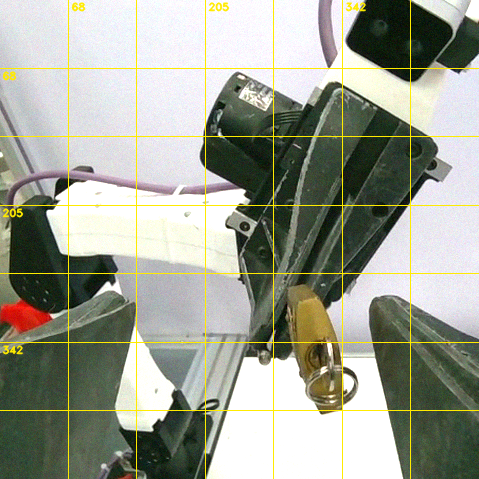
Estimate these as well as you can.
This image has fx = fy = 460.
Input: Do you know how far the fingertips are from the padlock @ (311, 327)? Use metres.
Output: approx. 0.026 m
